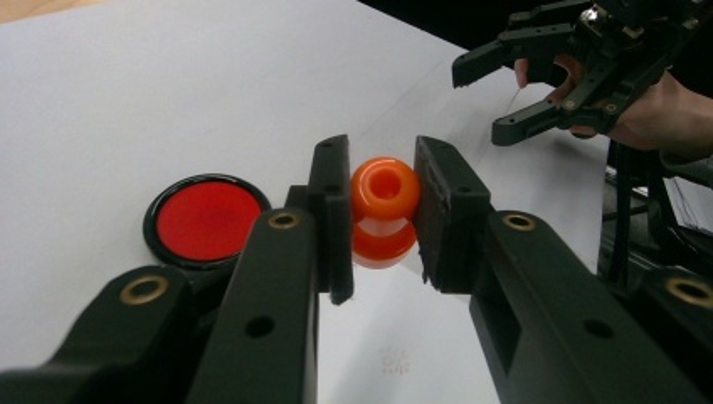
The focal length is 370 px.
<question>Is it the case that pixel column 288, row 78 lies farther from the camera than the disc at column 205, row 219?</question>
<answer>Yes.</answer>
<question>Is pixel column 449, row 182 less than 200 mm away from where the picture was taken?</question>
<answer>Yes.</answer>
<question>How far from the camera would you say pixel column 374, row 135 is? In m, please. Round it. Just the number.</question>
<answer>0.31</answer>
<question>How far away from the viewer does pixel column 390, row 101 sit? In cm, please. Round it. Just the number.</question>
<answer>34</answer>
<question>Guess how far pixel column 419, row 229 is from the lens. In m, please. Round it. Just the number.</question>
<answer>0.10</answer>
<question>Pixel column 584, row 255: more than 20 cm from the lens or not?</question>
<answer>Yes.</answer>
